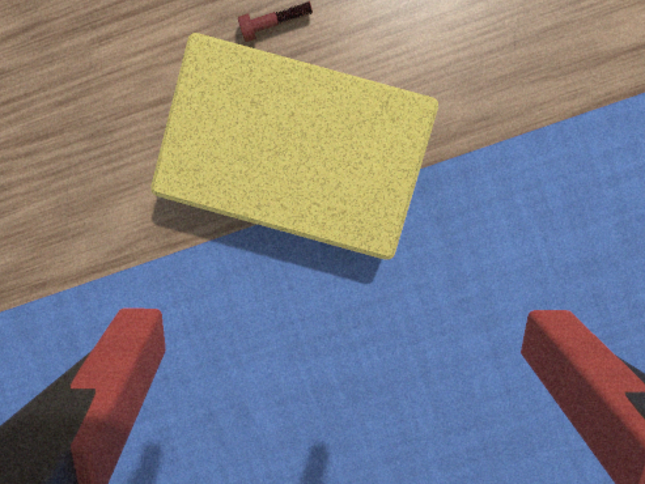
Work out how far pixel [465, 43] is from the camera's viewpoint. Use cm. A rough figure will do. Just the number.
23
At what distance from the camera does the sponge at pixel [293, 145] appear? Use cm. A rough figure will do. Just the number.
21
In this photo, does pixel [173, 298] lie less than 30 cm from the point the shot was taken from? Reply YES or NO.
YES.
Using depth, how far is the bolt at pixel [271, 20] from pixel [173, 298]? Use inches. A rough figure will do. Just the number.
6
